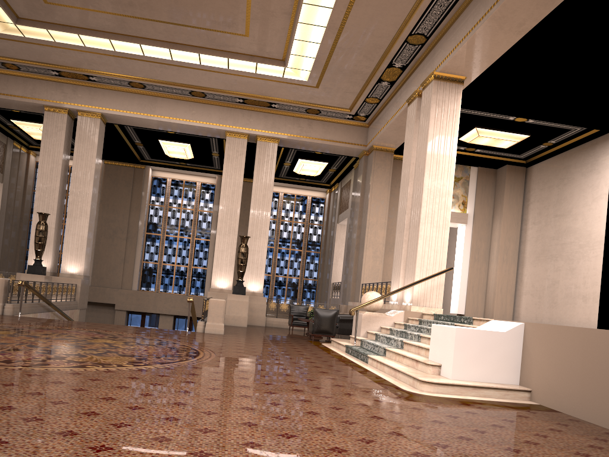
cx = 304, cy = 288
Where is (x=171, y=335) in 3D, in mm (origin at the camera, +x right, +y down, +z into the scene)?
(-2708, 950, 10676)

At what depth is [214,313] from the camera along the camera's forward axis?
1218 cm

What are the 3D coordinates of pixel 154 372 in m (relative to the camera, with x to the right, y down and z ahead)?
(-1.67, 0.93, 5.82)

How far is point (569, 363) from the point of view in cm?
583

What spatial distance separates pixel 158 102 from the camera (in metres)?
17.1

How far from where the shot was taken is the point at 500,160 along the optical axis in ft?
59.0

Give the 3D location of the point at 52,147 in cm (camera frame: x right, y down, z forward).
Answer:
(-806, -450, 1677)

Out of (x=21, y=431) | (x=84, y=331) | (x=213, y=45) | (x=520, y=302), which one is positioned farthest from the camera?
(x=520, y=302)

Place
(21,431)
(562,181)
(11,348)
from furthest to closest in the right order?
1. (562,181)
2. (11,348)
3. (21,431)

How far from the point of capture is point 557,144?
1610 centimetres

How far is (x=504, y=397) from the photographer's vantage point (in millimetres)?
6452

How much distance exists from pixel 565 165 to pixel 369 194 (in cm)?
606

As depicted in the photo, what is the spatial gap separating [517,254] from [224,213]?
33.3 ft

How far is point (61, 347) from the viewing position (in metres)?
7.18

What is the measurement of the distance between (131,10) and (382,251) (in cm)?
995

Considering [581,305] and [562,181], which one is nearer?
[581,305]

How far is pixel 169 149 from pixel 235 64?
6675mm

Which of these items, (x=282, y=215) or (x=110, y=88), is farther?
(x=282, y=215)

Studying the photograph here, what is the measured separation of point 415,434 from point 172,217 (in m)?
22.0

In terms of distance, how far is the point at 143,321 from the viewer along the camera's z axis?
77.8ft

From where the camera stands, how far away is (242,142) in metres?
17.6

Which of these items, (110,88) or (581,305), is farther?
(110,88)

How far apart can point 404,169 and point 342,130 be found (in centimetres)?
537
